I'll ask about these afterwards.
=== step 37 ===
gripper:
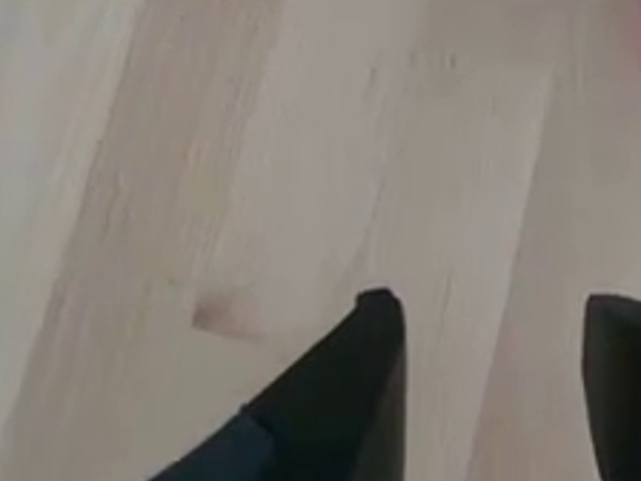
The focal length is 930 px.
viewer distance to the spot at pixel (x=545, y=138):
29.8 centimeters
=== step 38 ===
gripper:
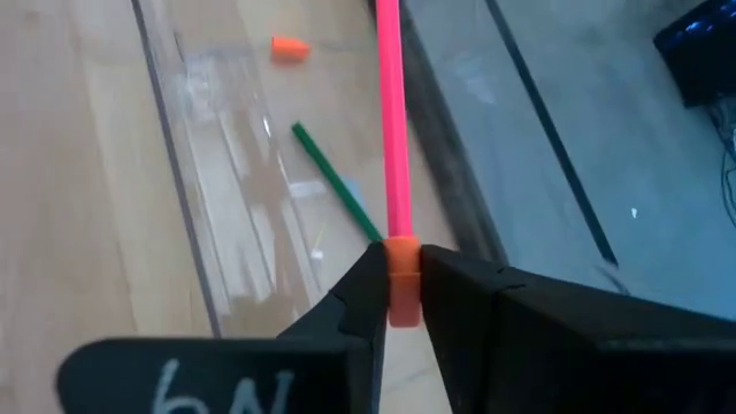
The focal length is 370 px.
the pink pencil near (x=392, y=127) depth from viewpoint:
10.5 centimeters
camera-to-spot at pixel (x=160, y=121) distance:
20.9 centimeters
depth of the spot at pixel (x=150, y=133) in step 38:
20.5 centimeters
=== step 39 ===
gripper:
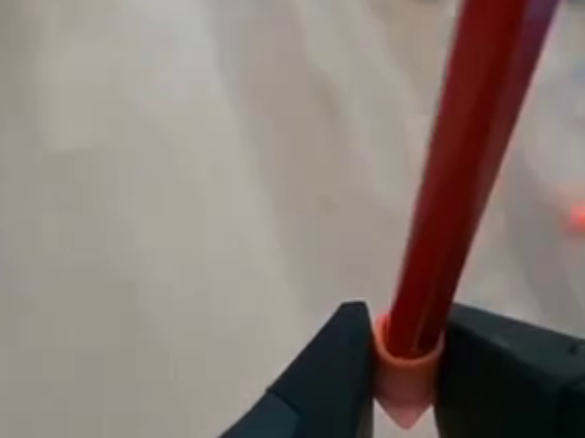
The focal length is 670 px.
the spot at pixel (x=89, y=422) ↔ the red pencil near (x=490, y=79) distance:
25.9 centimeters
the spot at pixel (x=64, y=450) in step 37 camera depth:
30.1 centimeters
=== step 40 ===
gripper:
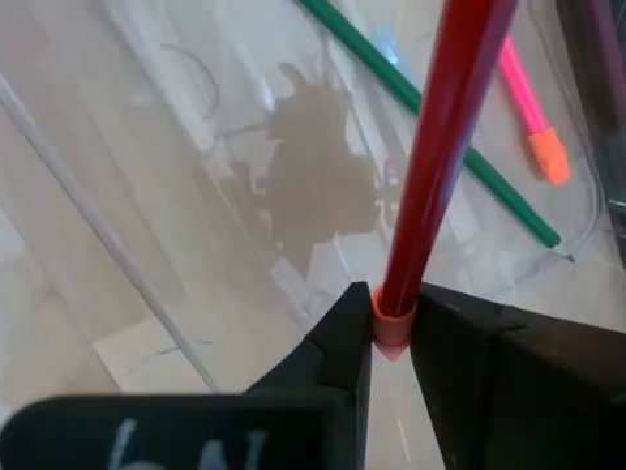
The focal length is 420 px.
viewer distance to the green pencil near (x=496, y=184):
17.9 centimeters
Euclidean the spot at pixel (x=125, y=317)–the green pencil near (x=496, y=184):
17.1 centimeters
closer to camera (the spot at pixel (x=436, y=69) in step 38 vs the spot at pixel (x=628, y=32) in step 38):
the spot at pixel (x=436, y=69) in step 38
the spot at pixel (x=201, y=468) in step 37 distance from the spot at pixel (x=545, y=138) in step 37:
24.7 centimeters
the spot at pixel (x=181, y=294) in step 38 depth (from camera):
18.9 centimeters
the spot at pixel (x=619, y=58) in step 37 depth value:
29.9 centimeters
